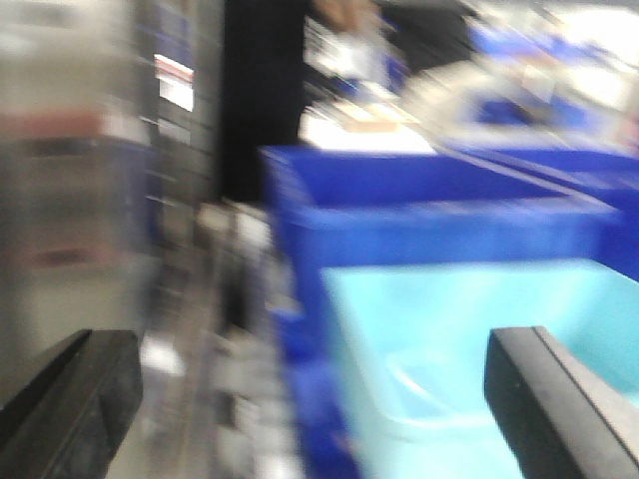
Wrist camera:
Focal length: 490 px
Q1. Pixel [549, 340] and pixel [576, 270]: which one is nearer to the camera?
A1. pixel [549, 340]

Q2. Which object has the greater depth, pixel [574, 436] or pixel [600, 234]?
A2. pixel [600, 234]

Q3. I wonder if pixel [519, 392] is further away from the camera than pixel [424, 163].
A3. no

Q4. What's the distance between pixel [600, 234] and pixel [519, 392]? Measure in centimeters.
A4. 56.5

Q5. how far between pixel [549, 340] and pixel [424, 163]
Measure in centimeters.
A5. 81.2

